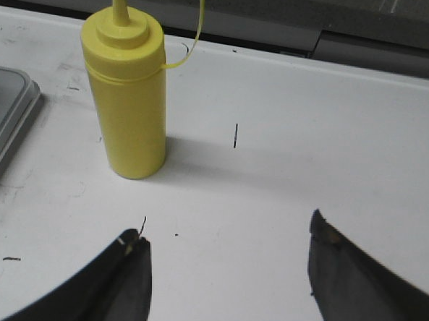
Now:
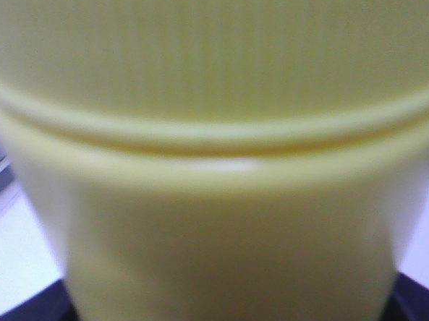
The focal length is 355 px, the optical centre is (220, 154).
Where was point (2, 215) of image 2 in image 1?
[41, 130]
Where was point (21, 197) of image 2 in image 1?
[46, 120]
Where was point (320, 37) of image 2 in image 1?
out of view
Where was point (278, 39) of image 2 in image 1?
out of view
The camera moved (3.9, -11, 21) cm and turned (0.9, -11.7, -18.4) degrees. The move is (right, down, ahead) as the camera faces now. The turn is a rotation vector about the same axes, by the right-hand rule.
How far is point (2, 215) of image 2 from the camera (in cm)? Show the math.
Same point in image 1: (41, 130)
Lens distortion: small
Without the rotation = (41, 130) rotated by (-0.9, 11.7, 18.4) degrees = (138, 97)
Disparity in x = 138 - 2 = 136 px
Pixels from centre = 138 - 220 = -82 px
Depth = (focal length × move right - pixels from centre × move ahead) / disparity = (355 × 3.9 - (-82) × 21) / 136 = (1384.5 - (-1722)) / 136 = 3106.5 / 136 = 22.8 cm
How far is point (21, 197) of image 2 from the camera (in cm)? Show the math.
Same point in image 1: (46, 120)
Lens distortion: small
Without the rotation = (46, 120) rotated by (-0.9, 11.7, 18.4) degrees = (145, 89)
Disparity in x = 145 - 21 = 124 px
Pixels from centre = 145 - 220 = -75 px
Depth = (focal length × move right - pixels from centre × move ahead) / disparity = (355 × 3.9 - (-75) × 21) / 124 = (1384.5 - (-1575)) / 124 = 2959.5 / 124 = 23.9 cm
